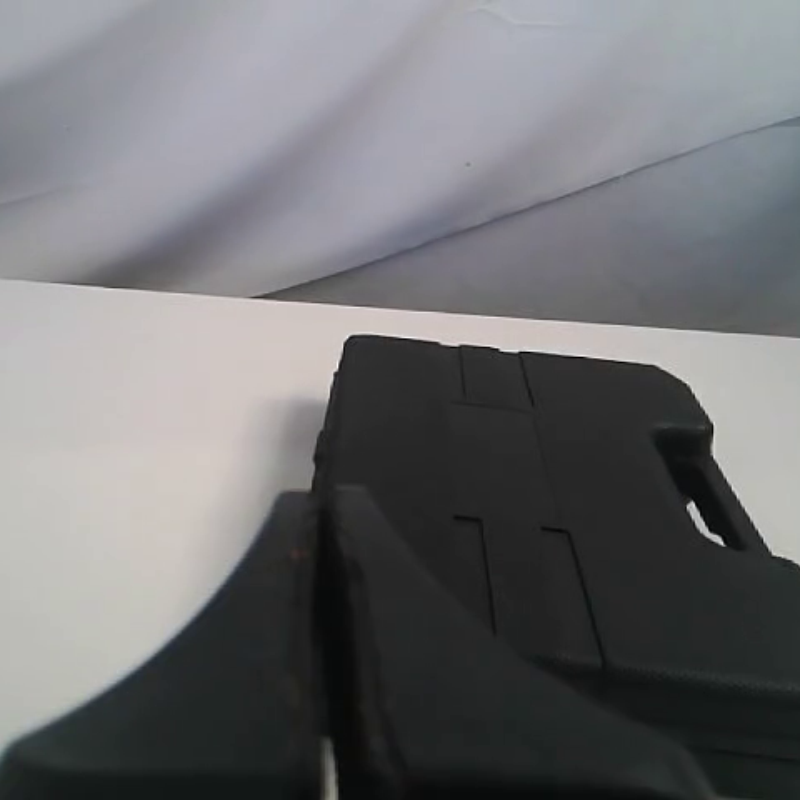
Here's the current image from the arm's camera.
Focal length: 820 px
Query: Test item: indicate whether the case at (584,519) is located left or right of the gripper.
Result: Right
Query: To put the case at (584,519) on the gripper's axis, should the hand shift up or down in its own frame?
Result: Down
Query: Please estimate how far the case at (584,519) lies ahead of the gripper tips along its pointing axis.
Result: 22.0 centimetres
